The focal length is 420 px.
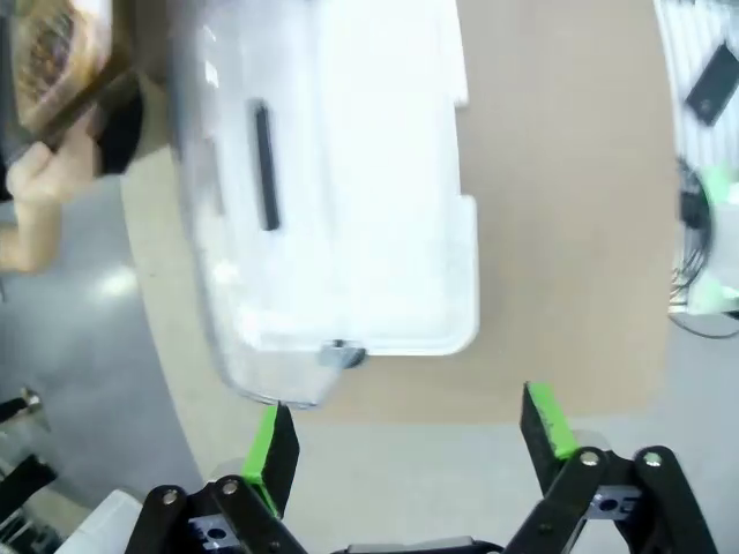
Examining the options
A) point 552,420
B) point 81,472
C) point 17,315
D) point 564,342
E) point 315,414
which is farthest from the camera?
point 81,472

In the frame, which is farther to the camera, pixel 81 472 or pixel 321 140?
pixel 81 472

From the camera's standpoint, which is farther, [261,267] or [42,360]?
[42,360]

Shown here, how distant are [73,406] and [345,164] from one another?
278.0 centimetres

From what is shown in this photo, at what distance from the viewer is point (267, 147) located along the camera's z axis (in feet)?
0.89

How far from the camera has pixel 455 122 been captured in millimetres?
419

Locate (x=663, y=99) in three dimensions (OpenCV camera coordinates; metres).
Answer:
(0.332, -0.206, 0.355)

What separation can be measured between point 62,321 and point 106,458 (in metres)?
1.00

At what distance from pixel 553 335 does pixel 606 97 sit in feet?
0.92

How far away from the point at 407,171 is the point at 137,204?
1.476ft

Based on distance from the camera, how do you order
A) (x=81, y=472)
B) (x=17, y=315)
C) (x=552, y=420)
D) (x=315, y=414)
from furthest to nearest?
1. (x=81, y=472)
2. (x=17, y=315)
3. (x=315, y=414)
4. (x=552, y=420)

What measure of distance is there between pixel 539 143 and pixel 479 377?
11.25 inches

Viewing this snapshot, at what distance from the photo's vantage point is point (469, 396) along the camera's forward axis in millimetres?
509

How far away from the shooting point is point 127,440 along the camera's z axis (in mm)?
2115

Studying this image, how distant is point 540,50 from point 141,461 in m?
2.71

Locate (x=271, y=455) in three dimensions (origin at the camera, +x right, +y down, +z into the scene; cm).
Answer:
(-2.8, 5.0, 11.2)

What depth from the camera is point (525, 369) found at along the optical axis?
482 mm

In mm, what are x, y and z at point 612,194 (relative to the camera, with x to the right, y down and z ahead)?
(270, -98, 402)

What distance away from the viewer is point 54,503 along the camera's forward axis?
9.459 feet

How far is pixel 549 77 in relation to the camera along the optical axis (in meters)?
0.38

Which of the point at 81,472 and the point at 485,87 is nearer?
the point at 485,87

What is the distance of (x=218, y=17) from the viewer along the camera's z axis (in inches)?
16.70

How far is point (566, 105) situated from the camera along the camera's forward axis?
0.39 m
